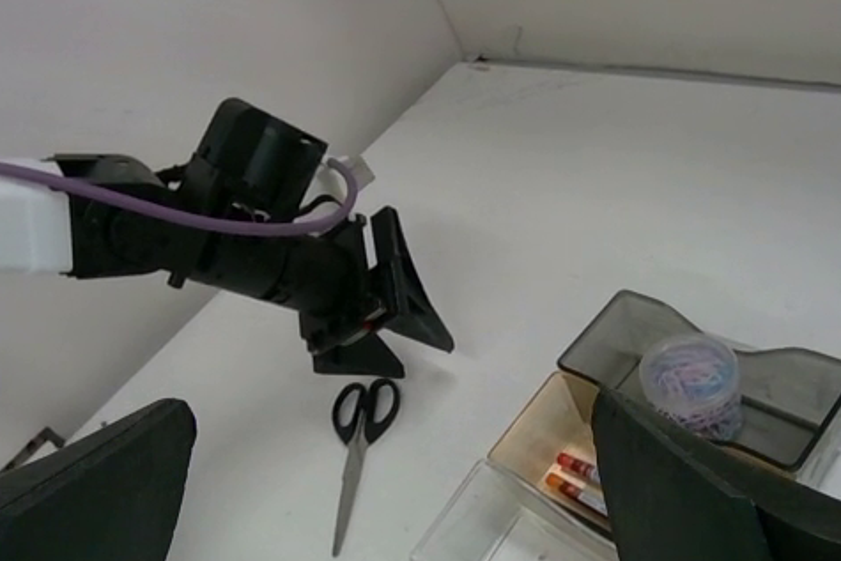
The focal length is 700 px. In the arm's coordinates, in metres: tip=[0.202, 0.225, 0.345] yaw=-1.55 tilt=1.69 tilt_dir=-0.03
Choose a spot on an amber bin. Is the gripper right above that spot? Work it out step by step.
Amber bin: at (540, 422)
Spot straight below the gripper: below the image
Gap right in the image: about -0.023 m
Gap up in the image: about 0.203 m
Image right, in the arm's axes = (cos(yaw), sin(yaw)) = (cos(-1.55), sin(-1.55)) = (0.021, -1.000)
Image up, in the arm's axes = (-sin(yaw), cos(yaw)) = (1.000, 0.021)
Move = gap right * image right + gap up * image up = -0.023 * (0.021, -1.000) + 0.203 * (1.000, 0.021) = (0.203, 0.027) m
Target = tip + move = (0.202, 0.225) + (0.203, 0.027) = (0.405, 0.252) m
Length of the move = sqrt(0.203^2 + 0.027^2) = 0.205 m
Lined up (within 0.02 m)? 0.205 >= 0.02, so no
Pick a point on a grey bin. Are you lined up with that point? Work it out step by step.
Grey bin: at (794, 377)
Spot straight below the gripper: below the image
Gap right in the image: about 0.133 m
Gap up in the image: about 0.188 m
Image right, in the arm's axes = (cos(yaw), sin(yaw)) = (cos(-1.55), sin(-1.55)) = (0.021, -1.000)
Image up, in the arm's axes = (-sin(yaw), cos(yaw)) = (1.000, 0.021)
Move = gap right * image right + gap up * image up = 0.133 * (0.021, -1.000) + 0.188 * (1.000, 0.021) = (0.191, -0.129) m
Target = tip + move = (0.202, 0.225) + (0.191, -0.129) = (0.393, 0.096) m
Length of the move = sqrt(0.191^2 + (-0.129)^2) = 0.230 m
Lined up (within 0.02 m)? 0.230 >= 0.02, so no
